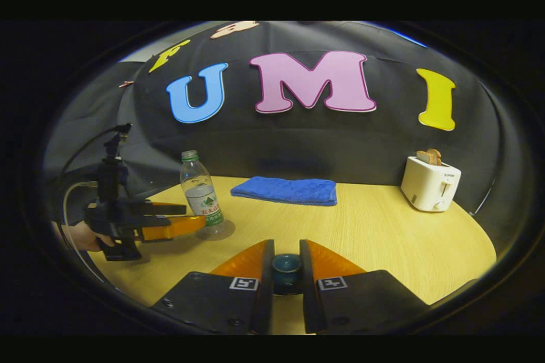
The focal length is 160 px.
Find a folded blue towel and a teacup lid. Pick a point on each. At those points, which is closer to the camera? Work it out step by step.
Folded blue towel: at (285, 191), depth ≈ 50.8 cm
Teacup lid: at (286, 268), depth ≈ 10.2 cm
Compare the depths: 10.2 < 50.8
Answer: teacup lid
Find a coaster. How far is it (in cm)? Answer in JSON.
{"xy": [223, 230], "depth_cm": 33.8}
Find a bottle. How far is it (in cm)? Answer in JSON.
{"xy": [202, 193], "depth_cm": 27.3}
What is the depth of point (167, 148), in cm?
69.0
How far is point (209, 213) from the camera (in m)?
0.29
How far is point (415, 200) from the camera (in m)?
0.38
